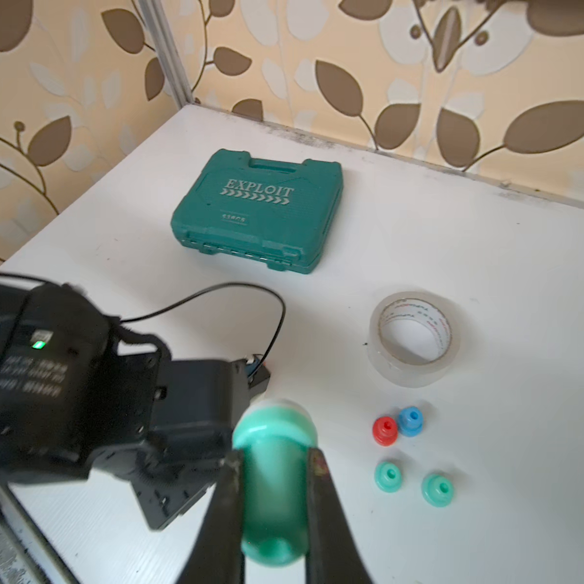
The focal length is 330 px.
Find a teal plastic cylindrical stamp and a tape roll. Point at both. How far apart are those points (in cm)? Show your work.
Teal plastic cylindrical stamp: pixel (281, 485), depth ≈ 8.1 cm
Tape roll: pixel (404, 368), depth ≈ 35.7 cm
Offset in the image plane ≈ 14.5 cm
Depth offset = 35.7 - 8.1 = 27.6 cm
Total distance = √(offset in the image plane² + depth offset²) = √(14.5² + 27.6²) = 31.2 cm
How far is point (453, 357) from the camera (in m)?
0.358
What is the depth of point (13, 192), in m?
0.628
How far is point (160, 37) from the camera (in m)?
0.719
